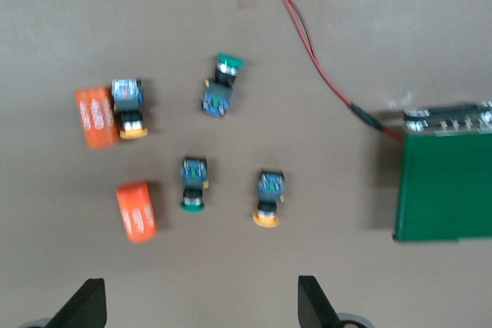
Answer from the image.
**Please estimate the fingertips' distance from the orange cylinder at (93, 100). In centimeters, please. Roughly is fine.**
Approximately 35 centimetres.

